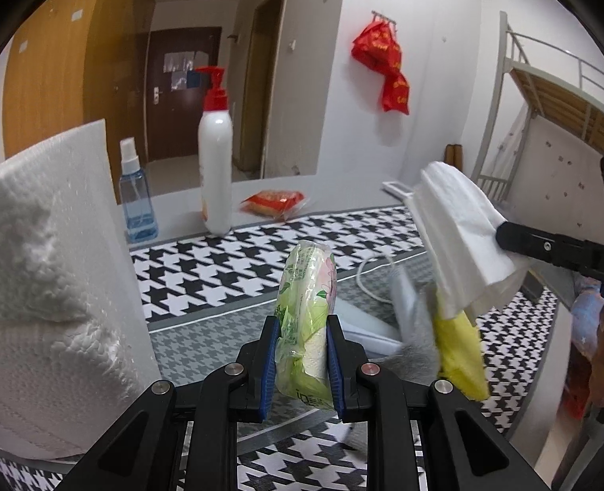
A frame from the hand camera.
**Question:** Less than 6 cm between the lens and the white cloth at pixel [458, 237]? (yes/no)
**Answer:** No.

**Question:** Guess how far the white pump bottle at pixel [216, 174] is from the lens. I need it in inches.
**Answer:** 9.7 in.

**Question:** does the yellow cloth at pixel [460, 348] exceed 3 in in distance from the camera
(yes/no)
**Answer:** Yes.

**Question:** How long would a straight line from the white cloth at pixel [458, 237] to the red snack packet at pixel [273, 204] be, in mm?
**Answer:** approx 246 mm

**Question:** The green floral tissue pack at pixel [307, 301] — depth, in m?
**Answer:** Somewhere near 0.111 m.

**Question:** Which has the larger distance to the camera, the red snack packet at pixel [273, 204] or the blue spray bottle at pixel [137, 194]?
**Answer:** The red snack packet.

